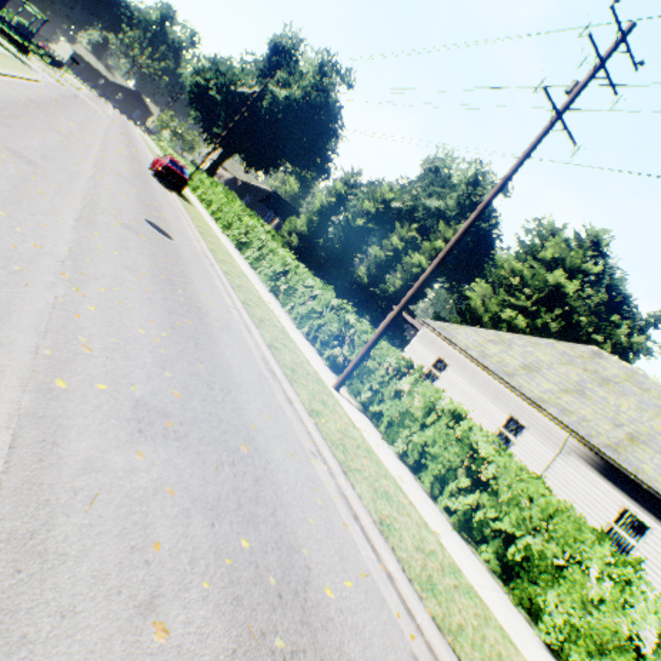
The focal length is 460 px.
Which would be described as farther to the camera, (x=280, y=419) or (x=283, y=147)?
(x=283, y=147)

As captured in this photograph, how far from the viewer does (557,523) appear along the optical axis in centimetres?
783

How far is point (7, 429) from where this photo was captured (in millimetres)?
3452

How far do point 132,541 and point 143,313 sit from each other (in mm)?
4430

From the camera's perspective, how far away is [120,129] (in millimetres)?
45089

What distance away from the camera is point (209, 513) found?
170 inches

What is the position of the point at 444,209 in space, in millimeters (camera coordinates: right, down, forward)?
(14182, -15223, 55018)

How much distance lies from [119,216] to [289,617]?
10.6 m

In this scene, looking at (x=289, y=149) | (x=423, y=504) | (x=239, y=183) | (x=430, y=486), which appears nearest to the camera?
(x=423, y=504)

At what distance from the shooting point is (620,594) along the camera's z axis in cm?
688

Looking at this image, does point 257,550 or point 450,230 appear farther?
point 450,230

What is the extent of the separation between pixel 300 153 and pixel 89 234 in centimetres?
6014

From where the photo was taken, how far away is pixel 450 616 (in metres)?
5.78

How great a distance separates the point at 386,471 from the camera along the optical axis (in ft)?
29.2

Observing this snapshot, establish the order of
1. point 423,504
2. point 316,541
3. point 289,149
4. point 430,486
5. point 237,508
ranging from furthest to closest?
point 289,149 → point 430,486 → point 423,504 → point 316,541 → point 237,508

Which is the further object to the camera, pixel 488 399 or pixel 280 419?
pixel 488 399

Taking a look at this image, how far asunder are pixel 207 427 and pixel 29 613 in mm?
3065

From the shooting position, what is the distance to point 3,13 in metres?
66.3

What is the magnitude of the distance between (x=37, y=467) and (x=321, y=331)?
1152 centimetres

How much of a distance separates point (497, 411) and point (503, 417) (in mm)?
369

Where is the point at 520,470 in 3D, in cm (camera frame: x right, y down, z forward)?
(382, 275, 948)

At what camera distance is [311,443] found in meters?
7.75

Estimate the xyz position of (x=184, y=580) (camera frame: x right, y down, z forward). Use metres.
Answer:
(-1.03, 1.75, 3.49)
